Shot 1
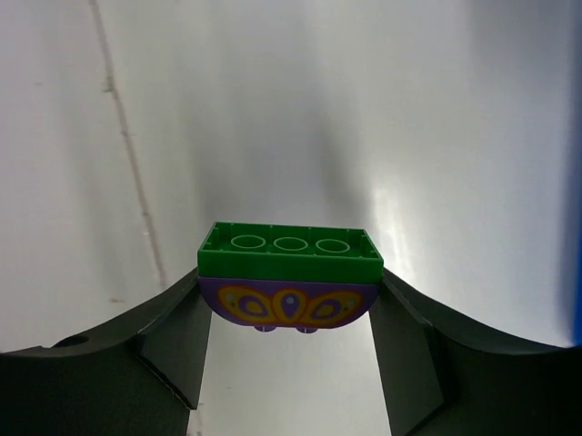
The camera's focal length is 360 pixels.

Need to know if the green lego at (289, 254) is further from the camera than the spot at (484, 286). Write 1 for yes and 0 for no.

0

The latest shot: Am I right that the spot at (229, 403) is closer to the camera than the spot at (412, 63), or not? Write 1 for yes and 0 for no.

0

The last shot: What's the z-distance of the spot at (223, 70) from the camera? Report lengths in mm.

261 mm

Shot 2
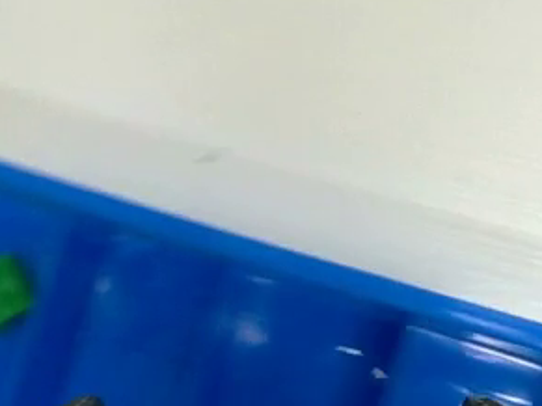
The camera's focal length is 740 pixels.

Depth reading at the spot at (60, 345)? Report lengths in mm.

386 mm

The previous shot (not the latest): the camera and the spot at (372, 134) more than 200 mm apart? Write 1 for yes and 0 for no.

1

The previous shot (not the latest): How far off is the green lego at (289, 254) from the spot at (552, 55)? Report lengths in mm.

245 mm

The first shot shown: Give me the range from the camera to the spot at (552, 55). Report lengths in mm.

239 mm

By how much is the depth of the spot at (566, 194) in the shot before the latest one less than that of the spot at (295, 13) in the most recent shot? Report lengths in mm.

161 mm

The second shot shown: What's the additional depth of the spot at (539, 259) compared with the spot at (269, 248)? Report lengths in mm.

61 mm

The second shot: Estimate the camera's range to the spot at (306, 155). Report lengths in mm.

390 mm

